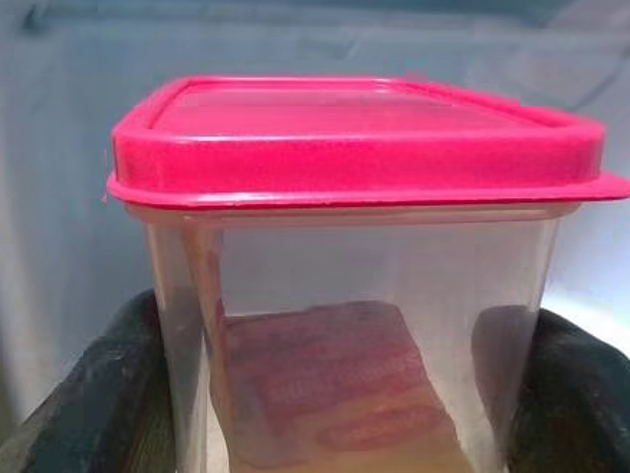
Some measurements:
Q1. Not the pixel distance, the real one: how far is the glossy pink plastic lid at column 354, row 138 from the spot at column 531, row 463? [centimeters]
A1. 5.4 cm

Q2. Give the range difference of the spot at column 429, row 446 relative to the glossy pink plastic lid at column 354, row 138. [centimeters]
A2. 2.5 cm

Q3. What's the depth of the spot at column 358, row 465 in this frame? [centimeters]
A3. 9.1 cm

